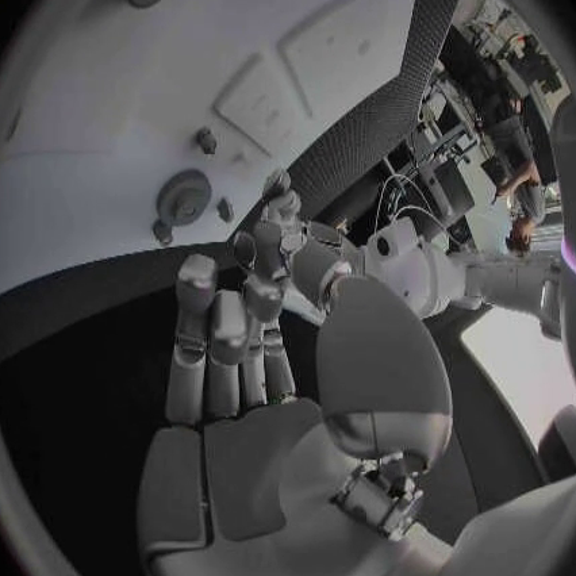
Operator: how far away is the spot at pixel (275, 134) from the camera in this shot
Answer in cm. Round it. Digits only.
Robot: 18
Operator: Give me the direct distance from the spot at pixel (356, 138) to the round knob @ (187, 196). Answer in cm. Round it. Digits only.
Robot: 33
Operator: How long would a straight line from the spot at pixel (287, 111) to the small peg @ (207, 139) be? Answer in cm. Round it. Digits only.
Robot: 9
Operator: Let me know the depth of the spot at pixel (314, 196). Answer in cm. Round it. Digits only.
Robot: 48
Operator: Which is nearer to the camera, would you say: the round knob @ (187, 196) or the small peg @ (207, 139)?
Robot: small peg
